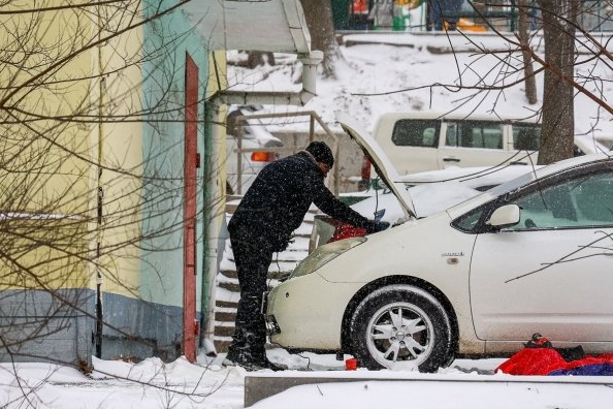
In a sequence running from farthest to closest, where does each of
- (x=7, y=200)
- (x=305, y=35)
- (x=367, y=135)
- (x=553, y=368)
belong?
(x=305, y=35) > (x=367, y=135) > (x=553, y=368) > (x=7, y=200)

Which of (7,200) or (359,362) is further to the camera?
(359,362)

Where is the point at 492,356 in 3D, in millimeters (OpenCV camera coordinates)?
(1360, 1111, 15582)

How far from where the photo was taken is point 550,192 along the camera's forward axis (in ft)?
51.1

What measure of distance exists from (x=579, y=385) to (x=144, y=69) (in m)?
6.32

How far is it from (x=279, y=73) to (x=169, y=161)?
1524 inches

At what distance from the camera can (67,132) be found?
546 inches

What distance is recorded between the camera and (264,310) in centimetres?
1707

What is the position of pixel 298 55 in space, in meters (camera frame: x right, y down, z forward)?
(-0.08, -1.61, 23.08)

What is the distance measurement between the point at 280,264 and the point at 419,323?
11007 millimetres

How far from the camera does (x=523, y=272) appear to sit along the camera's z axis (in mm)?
15167

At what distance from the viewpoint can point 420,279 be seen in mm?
15440

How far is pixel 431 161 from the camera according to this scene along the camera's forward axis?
36.4 m

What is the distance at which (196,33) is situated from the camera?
896 inches

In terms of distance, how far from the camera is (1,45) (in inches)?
514

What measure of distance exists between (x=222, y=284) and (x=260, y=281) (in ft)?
28.5

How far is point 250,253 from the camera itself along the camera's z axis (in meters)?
17.1

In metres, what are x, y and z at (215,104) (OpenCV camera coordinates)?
(-1.03, -1.12, 24.05)

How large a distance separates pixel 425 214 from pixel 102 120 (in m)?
7.88

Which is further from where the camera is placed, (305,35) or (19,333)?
(305,35)

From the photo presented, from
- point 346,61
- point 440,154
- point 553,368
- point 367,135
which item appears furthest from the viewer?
point 346,61

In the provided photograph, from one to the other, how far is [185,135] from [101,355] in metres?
5.66
